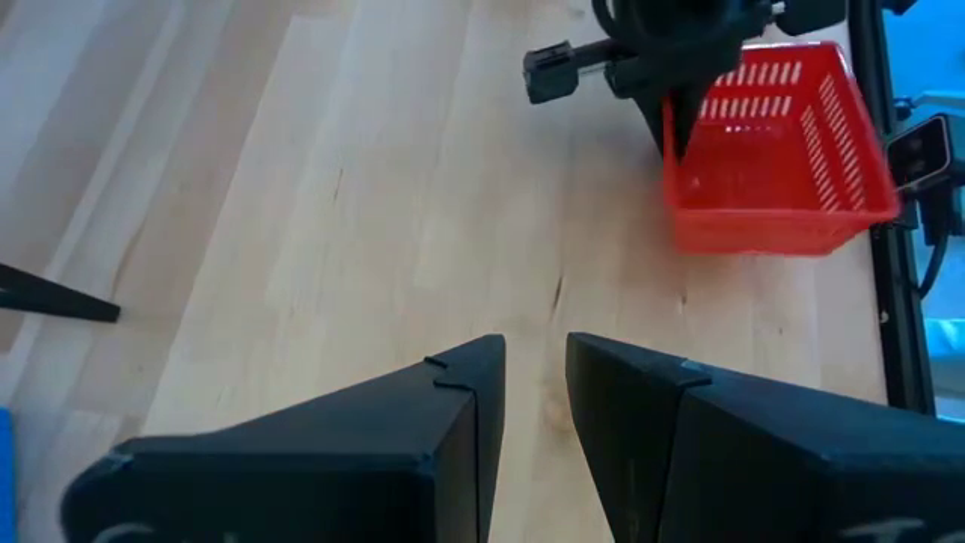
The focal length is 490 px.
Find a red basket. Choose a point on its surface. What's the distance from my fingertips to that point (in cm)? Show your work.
Where the fingertips would meet: at (531, 362), depth ≈ 11.0 cm
Red basket: at (778, 187), depth ≈ 36.0 cm
Ahead = object depth − fingertip depth = 36.0 − 11.0 = 25.0 cm
Right of the fingertips ≈ 20.7 cm
Down from the fingertips ≈ -8.6 cm
Total distance = √(ahead² + right² + down²) = √(25.0² + 20.7² + (-8.6)²) = 33.6 cm
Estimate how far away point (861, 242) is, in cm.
38.7
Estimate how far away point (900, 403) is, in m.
0.335
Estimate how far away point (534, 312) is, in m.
0.339
